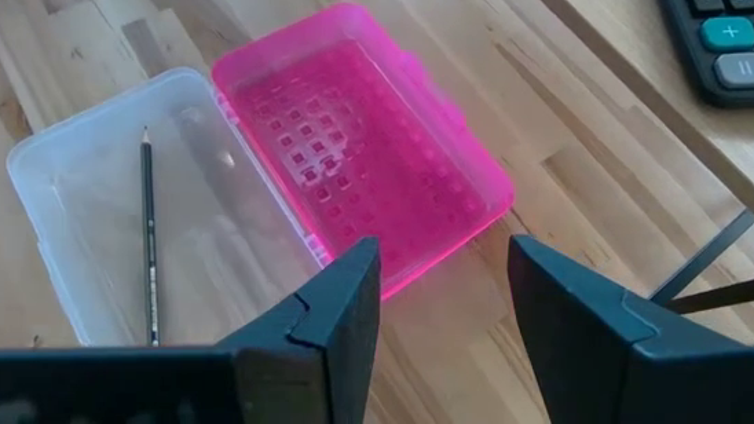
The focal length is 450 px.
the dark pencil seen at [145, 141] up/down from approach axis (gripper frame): down by 3.6 cm
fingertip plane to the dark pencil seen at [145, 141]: 22.7 cm
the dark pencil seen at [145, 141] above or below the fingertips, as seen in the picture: above
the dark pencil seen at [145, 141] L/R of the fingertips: left
